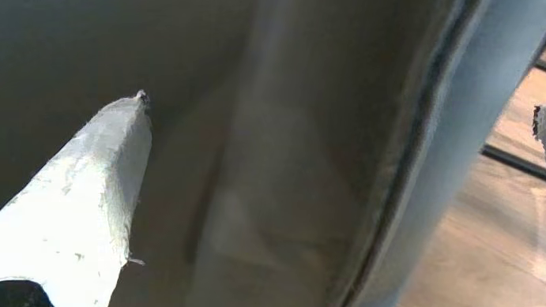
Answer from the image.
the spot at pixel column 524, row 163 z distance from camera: 46.6 inches
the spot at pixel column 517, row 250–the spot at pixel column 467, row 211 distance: 5.0 inches
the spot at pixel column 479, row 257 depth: 39.0 inches
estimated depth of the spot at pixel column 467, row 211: 42.6 inches
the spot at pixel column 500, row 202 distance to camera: 43.8 inches
